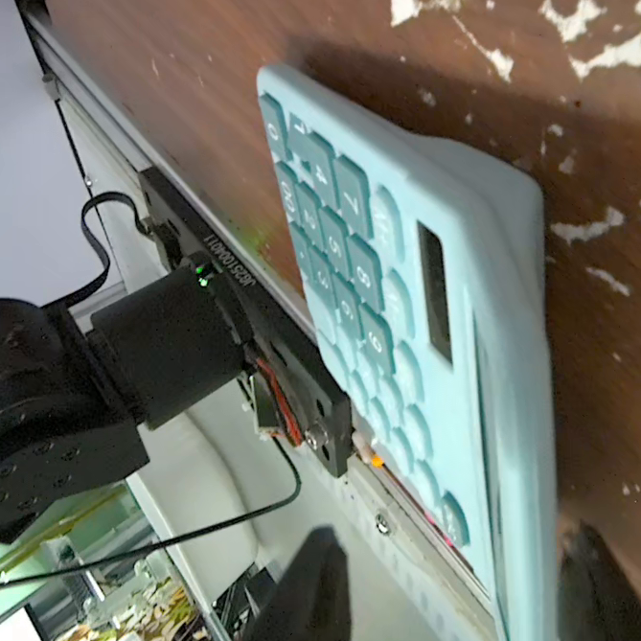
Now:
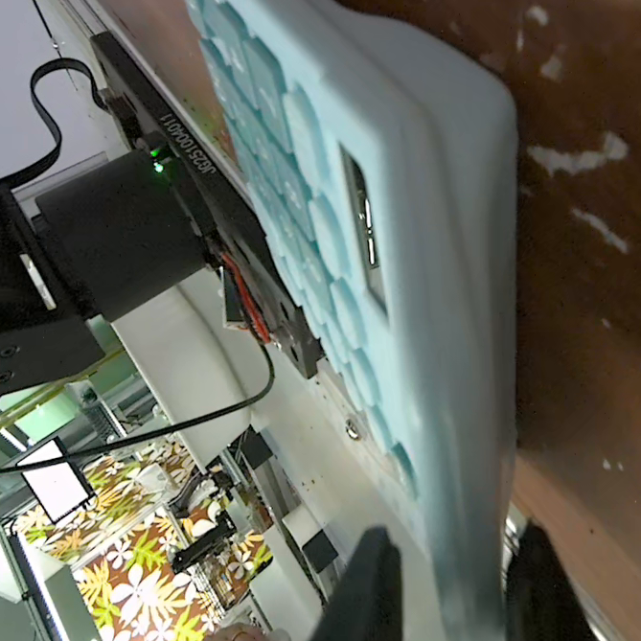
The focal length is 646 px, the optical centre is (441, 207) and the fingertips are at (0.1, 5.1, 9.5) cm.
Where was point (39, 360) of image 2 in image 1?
[94, 463]
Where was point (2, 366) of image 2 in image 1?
[62, 469]
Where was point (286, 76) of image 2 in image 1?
[371, 180]
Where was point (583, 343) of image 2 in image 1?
[600, 380]
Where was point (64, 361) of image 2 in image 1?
[113, 465]
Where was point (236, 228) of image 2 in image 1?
[275, 333]
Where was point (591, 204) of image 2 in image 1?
[600, 261]
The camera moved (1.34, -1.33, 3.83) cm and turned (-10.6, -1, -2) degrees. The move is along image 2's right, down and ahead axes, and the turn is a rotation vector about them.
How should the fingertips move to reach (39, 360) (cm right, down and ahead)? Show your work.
Match in image 1: (94, 463)
Lens distortion: small
Without the rotation = (94, 463) rotated by (10.6, 1, 2) degrees = (119, 320)
Shift in x = 119 − 39 = 80 px
Pixels from centre = 119 − 441 = -322 px
Depth = (focal length × move right − pixels from centre × move ahead) ÷ shift = (646 × 1.34 − (-322) × 3.83) ÷ 80 = (865.64 − (-1233.26)) ÷ 80 = 2098.9 ÷ 80 = 26.2 cm
Right of the camera ≈ -16.4 cm
Down from the camera ≈ 5.8 cm
Offset = (right, down, depth) − fingertips = (-16.4, 5.8, 26.2) − (0.1, 5.1, 9.5) = (-16.5, 0.7, 16.7) cm
If I closed now, would that point be between the fingertips? no
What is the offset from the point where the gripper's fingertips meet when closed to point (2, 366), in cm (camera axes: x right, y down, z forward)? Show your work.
Match in image 1: (62, 469)
Lens distortion: small
Without the rotation = (62, 469) rotated by (10.6, 1, 2) degrees = (90, 324)
Shift in x = 90 − 2 = 88 px
Pixels from centre = 90 − 441 = -351 px
Depth = (focal length × move right − pixels from centre × move ahead) ÷ shift = (646 × 1.34 − (-351) × 3.83) ÷ 88 = (865.64 − (-1344.33)) ÷ 88 = 2209.97 ÷ 88 = 25.1 cm
Right of the camera ≈ -17.2 cm
Down from the camera ≈ 5.8 cm
Offset = (right, down, depth) − fingertips = (-17.2, 5.8, 25.1) − (0.1, 5.1, 9.5) = (-17.3, 0.7, 15.6) cm
If I closed now, would that point be between the fingertips? no
